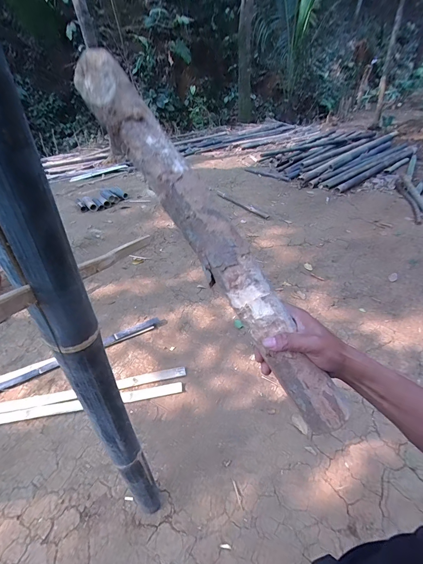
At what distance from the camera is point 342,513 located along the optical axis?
113.3 cm

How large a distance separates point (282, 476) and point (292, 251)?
1.761m

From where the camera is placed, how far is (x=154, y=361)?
170.4cm

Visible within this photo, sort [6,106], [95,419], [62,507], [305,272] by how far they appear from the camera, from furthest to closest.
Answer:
[305,272], [62,507], [95,419], [6,106]

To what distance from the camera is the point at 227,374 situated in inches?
62.62

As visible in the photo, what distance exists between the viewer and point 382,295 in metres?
2.069

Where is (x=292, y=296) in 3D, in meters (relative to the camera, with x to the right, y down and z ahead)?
(0.616, 0.114, 2.139)

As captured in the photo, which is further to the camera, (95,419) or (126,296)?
(126,296)

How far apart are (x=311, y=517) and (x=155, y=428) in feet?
2.529

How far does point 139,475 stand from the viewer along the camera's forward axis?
931 millimetres

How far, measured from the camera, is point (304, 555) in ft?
3.430

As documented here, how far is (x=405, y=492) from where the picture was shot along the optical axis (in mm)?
1180

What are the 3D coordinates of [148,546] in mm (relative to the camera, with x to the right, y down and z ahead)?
(-247, 1036, 1098)

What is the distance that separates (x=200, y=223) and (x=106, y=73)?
0.768 ft

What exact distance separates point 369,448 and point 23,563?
4.947 feet

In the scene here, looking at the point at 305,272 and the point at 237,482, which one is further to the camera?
the point at 305,272

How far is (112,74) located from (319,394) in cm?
48.3

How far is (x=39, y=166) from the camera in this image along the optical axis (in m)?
0.354

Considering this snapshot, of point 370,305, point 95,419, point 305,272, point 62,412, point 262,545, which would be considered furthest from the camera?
point 305,272

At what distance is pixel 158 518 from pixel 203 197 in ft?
4.485

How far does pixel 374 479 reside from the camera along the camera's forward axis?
1224 millimetres

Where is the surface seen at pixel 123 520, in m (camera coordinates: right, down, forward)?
(-0.366, 0.992, 1.166)
